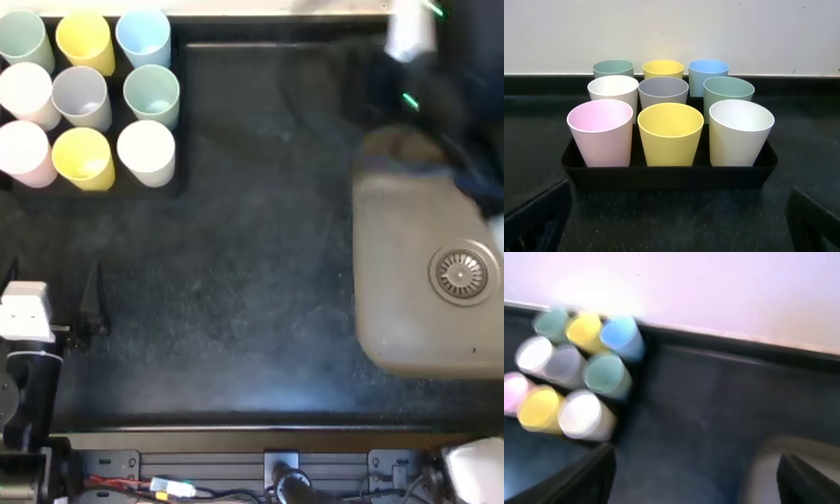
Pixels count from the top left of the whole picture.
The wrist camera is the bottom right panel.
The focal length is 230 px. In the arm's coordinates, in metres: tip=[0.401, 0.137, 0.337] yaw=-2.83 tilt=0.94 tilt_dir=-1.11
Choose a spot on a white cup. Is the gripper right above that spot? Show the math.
White cup: pixel (582, 414)
Going straight down, the gripper lands at: (732, 480)
Error right in the image ≈ -0.243 m
Error up in the image ≈ 0.092 m
Image right, in the arm's axes = (cos(yaw), sin(yaw)) = (cos(-2.83), sin(-2.83)) = (-0.952, -0.307)
Image up, in the arm's axes = (-sin(yaw), cos(yaw)) = (0.307, -0.952)
Move = error right * image right + error up * image up = -0.243 * (-0.952, -0.307) + 0.092 * (0.307, -0.952) = (0.260, -0.013) m
New position = tip + move = (0.401, 0.137) + (0.260, -0.013) = (0.661, 0.124) m
Distance to move = sqrt(0.260^2 + (-0.013)^2) = 0.260 m
Lined up (within 0.02 m)? 0.260 >= 0.02, so no
